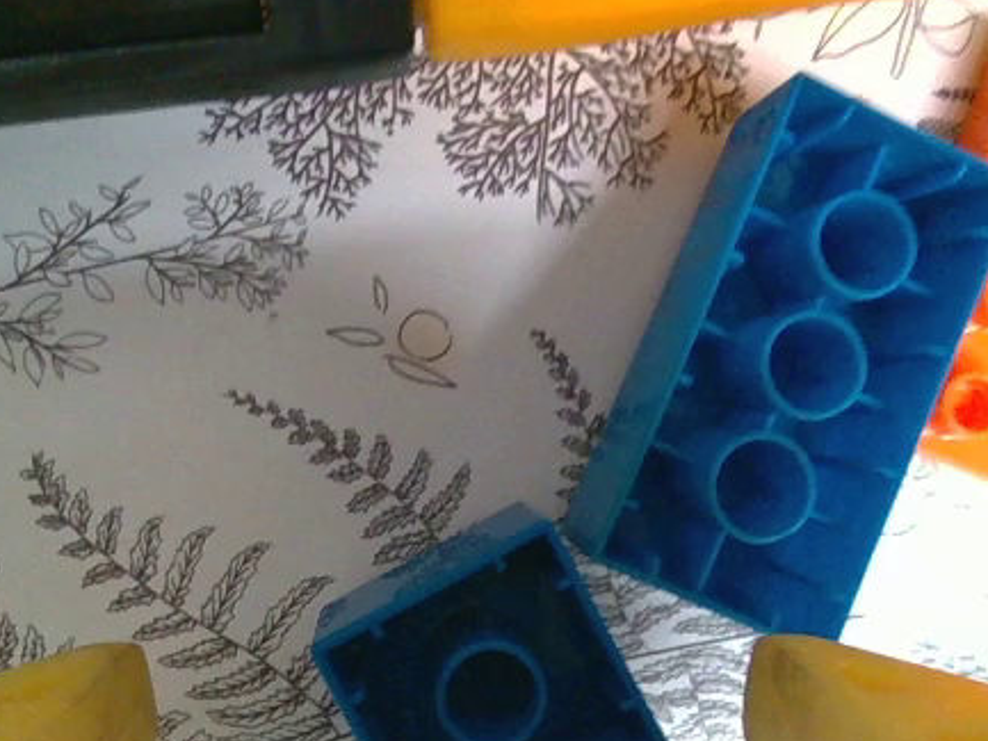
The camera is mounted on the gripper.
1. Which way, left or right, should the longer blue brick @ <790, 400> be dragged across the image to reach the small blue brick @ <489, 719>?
left
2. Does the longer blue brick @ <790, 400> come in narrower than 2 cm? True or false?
false
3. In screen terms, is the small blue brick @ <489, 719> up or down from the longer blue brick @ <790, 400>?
down
